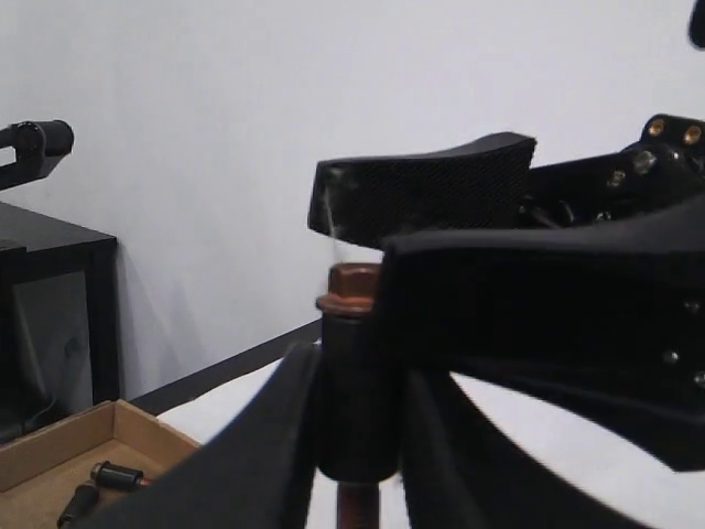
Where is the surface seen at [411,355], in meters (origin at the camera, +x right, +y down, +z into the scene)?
(0.011, 0.021, 0.102)

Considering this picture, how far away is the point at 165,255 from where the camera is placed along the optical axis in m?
1.282

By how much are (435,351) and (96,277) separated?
57.20 inches

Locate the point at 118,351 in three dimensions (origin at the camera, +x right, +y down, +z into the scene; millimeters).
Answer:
(-637, 299, 1487)

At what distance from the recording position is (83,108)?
4.503 feet

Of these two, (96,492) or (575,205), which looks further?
(96,492)

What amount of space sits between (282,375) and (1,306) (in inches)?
85.08

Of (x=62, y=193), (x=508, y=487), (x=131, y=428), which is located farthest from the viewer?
(x=62, y=193)

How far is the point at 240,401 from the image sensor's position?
2.075 ft

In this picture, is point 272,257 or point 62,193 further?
point 62,193

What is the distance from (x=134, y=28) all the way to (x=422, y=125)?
0.732m

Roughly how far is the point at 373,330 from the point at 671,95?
661mm

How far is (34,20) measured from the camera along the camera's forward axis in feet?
4.684

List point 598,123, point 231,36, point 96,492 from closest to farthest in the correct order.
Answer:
point 96,492, point 598,123, point 231,36

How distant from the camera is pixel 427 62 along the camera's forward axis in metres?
0.792

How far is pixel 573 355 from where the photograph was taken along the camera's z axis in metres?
0.105

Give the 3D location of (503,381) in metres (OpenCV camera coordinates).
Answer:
(0.029, 0.027, 0.104)

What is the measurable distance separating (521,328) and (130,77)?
4.267ft

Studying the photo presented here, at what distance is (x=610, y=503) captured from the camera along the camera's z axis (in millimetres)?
482

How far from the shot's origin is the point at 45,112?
4.913ft

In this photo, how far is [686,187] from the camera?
0.504ft

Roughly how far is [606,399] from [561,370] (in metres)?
0.010
